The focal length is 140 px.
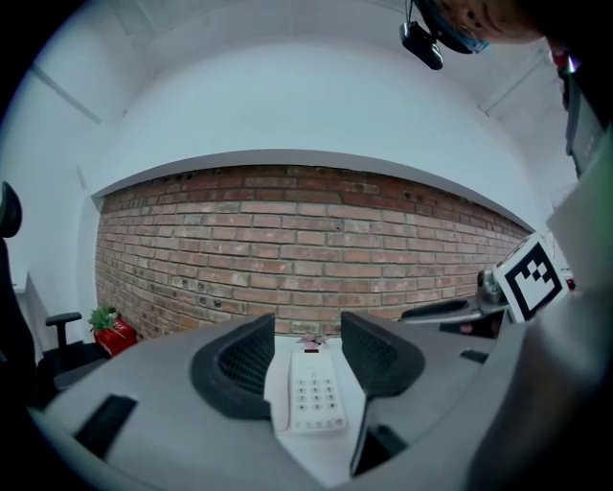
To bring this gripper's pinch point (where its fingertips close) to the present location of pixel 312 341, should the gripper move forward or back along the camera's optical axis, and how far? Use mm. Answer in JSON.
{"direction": "forward", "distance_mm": 273}

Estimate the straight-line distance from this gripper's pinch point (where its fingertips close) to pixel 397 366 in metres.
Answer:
0.073

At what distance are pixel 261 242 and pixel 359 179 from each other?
485 millimetres

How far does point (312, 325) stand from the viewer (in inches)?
20.10

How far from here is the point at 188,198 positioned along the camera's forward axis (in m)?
0.558

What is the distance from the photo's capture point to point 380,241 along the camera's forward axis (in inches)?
21.73

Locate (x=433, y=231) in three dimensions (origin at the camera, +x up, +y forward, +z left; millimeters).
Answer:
(60, 563, -604)

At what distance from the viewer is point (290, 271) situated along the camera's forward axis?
20.93 inches

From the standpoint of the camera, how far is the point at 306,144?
0.436 m

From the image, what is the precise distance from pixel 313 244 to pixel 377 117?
0.609 metres

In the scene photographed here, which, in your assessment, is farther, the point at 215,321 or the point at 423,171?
the point at 215,321

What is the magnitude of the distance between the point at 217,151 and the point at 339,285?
0.678m

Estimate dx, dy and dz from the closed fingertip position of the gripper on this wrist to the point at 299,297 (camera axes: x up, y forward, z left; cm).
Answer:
(-14.7, 41.2, 3.8)

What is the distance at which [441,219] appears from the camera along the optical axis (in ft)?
1.871

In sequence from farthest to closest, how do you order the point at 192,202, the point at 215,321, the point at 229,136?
the point at 192,202 → the point at 215,321 → the point at 229,136

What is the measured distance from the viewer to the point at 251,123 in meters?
0.444

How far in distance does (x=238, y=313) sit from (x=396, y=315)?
646mm

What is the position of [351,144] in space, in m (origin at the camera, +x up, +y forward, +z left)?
(0.352, 0.439, -0.154)

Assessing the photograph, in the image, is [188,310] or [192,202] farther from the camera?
[192,202]

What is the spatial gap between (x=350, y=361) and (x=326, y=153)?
540 millimetres

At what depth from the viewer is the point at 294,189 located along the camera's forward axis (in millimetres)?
566

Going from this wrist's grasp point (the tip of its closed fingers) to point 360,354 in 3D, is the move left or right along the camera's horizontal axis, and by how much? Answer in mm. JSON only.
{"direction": "right", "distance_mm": 24}

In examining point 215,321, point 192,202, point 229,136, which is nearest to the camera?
point 229,136

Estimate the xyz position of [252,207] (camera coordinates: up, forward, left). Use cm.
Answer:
(14.9, 55.6, 22.3)

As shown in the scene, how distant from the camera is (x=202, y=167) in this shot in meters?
0.509

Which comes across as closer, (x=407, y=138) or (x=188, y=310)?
(x=407, y=138)

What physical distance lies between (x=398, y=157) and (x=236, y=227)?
2.262 feet
